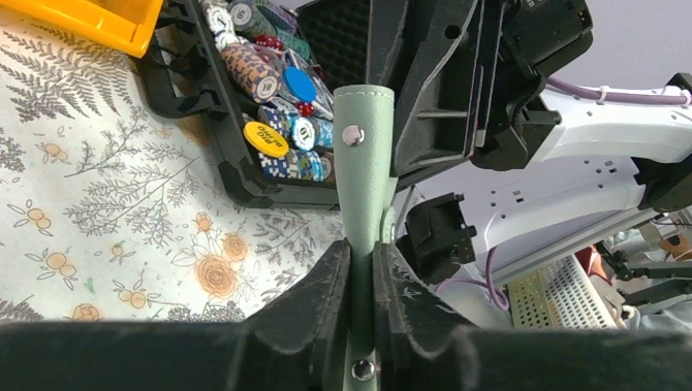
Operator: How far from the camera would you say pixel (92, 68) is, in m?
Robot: 0.424 meters.
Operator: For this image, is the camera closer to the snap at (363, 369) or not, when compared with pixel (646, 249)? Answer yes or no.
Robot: Yes.
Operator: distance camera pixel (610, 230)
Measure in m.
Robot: 0.730 meters.
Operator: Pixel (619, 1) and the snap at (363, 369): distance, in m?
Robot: 0.739 meters.
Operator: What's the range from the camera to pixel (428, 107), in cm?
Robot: 21.7 centimeters.
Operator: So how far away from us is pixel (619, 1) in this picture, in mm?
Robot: 643 millimeters.
